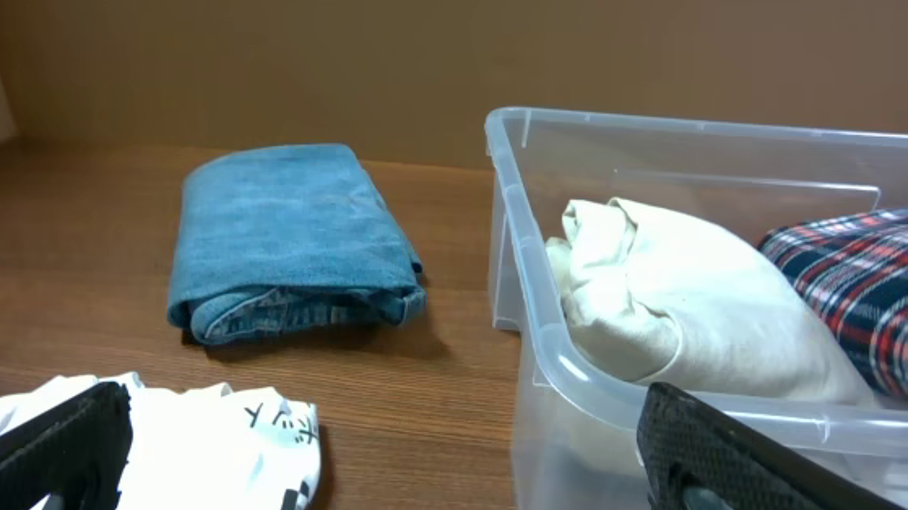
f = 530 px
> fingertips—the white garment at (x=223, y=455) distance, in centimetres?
The fingertips are 18 cm from the white garment at (x=223, y=455).
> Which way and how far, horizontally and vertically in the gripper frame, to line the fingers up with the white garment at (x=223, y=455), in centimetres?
The sideways and vertical offset from the gripper's axis to the white garment at (x=223, y=455) is 8 cm to the left and 13 cm down.
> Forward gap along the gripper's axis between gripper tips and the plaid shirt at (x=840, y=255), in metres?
Estimated 0.23 m.
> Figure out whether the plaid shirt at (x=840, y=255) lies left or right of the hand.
For the plaid shirt at (x=840, y=255), it's right.
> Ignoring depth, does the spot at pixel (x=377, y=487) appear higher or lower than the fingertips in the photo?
In the photo, the spot at pixel (x=377, y=487) appears lower than the fingertips.
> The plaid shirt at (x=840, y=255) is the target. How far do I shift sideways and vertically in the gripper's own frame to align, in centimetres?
Aligning the claw with the plaid shirt at (x=840, y=255) in the tool frame takes 30 cm to the right and 10 cm down.
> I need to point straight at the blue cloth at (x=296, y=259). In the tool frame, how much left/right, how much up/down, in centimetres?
The in-plane displacement from the gripper axis to the blue cloth at (x=296, y=259) amounts to 6 cm to the left and 11 cm down.
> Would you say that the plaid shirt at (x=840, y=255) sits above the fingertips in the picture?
Yes.
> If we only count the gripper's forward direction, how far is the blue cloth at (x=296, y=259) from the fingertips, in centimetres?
24 cm forward.
